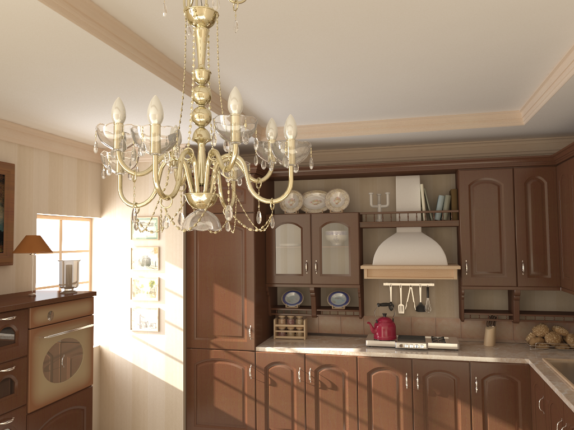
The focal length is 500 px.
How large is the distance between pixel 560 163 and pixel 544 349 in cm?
141

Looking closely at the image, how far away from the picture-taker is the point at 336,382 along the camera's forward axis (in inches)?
150

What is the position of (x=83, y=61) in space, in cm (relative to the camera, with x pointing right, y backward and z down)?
(-92, -224, -69)

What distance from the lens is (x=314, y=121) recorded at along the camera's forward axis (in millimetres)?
3823

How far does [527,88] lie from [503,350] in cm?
195

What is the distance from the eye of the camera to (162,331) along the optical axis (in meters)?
4.15

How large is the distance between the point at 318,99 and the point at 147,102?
3.53 ft

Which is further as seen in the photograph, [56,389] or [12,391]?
[56,389]

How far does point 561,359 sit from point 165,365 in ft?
9.84

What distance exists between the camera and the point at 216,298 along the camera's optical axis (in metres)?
4.09

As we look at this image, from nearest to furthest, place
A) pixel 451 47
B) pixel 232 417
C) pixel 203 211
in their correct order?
pixel 203 211 → pixel 451 47 → pixel 232 417

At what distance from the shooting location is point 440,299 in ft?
13.8

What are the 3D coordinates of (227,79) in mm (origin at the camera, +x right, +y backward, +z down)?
(-339, -2821, -768)

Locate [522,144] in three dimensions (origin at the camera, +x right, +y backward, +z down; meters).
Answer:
(1.94, -4.10, -0.58)

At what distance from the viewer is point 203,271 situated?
4.12 meters

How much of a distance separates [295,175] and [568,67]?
2.24 metres

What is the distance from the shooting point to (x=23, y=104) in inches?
115

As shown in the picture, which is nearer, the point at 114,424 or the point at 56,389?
the point at 56,389

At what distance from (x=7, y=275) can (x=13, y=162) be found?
30.3 inches

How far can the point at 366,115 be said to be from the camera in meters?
3.67

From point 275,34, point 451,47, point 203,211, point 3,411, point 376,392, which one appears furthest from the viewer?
point 376,392

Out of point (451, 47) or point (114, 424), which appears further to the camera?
point (114, 424)

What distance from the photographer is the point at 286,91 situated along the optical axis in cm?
305
